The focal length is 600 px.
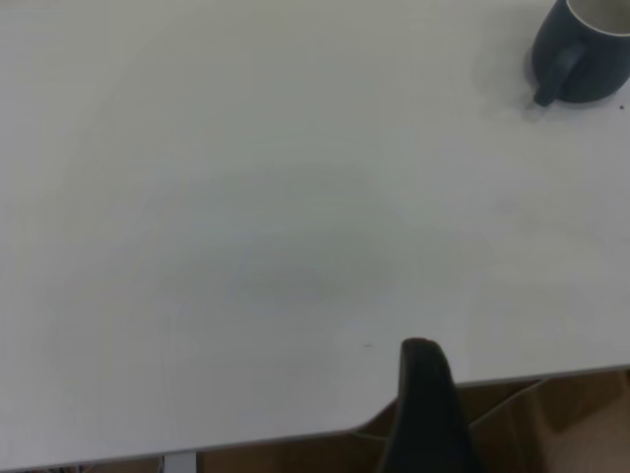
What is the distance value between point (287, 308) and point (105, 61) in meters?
0.30

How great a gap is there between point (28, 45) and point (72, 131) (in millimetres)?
112

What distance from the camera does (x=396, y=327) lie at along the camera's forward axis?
47.2 centimetres

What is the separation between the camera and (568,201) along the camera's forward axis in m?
0.52

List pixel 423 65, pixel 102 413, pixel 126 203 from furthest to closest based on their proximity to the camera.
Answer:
1. pixel 423 65
2. pixel 126 203
3. pixel 102 413

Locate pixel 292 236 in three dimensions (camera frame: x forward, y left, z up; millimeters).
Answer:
(501, 24, 6)

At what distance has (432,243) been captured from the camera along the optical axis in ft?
1.64

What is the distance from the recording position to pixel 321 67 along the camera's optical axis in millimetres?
570

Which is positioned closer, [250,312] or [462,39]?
[250,312]

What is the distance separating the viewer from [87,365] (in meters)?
0.46

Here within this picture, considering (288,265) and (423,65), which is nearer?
(288,265)

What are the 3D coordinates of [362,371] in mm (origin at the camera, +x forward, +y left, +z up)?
(458, -31, -97)

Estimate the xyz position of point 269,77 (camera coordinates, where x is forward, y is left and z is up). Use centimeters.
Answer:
(56.5, 4.9, 15.6)

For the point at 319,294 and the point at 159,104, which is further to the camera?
the point at 159,104

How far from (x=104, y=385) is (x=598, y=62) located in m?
0.45

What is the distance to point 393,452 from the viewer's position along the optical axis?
0.288 feet

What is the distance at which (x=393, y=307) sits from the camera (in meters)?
0.48

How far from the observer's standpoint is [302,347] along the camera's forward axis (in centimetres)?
46.5

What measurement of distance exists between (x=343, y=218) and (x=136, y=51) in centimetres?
25.9

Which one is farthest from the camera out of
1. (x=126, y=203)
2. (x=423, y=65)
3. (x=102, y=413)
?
(x=423, y=65)

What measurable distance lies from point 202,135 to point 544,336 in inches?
13.12

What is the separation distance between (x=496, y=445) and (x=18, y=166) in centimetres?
121.0

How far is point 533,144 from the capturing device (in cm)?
53.9
